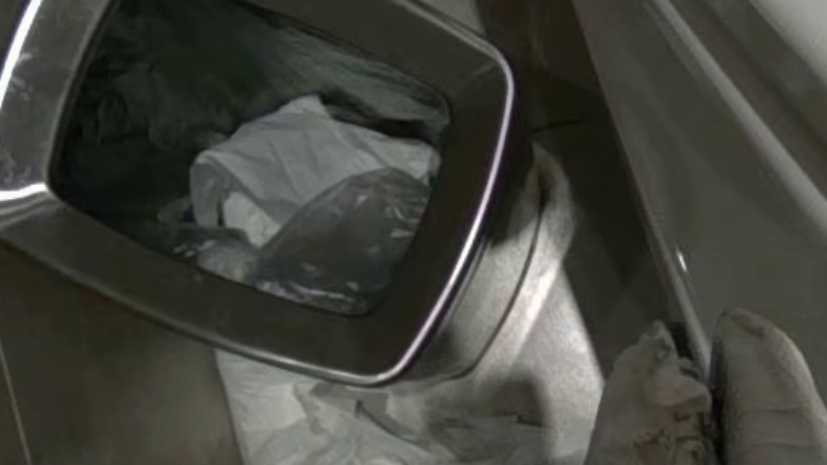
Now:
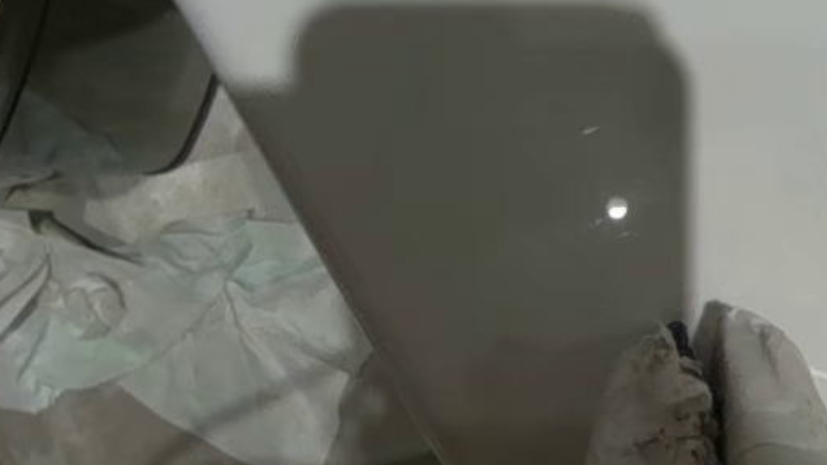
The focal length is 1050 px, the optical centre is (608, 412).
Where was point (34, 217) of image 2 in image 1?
[358, 405]
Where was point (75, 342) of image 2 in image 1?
out of view
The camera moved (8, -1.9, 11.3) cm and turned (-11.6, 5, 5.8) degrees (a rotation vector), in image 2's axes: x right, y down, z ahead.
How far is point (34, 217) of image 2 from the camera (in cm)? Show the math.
In image 1: (358, 405)
Lens distortion: small
With the camera's turn undone = (358, 405) rotated by (11.6, -5, -5.8) degrees = (242, 218)
Parallax in x = 242 - 34 = 208 px
Pixels from centre = 242 - 608 = -366 px
Depth = (focal length × move right - pixels from centre × move ahead) / parallax = (1050 × 8 - (-366) × 11.3) / 208 = (8400 - (-4135.8)) / 208 = 12535.8 / 208 = 60.3 cm
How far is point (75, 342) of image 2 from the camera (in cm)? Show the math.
In image 1: out of view, so can't triangulate
Depth by eye ≈ 62.2 cm
